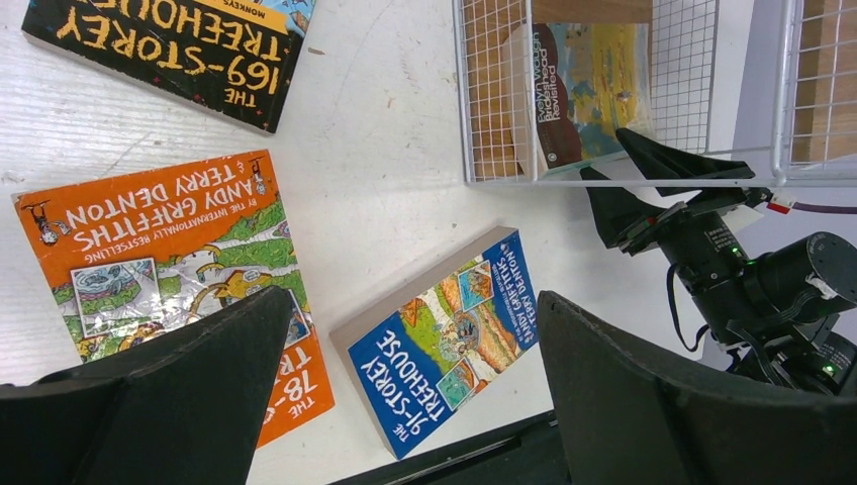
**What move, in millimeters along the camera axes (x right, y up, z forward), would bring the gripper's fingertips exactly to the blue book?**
(6, -69, 226)

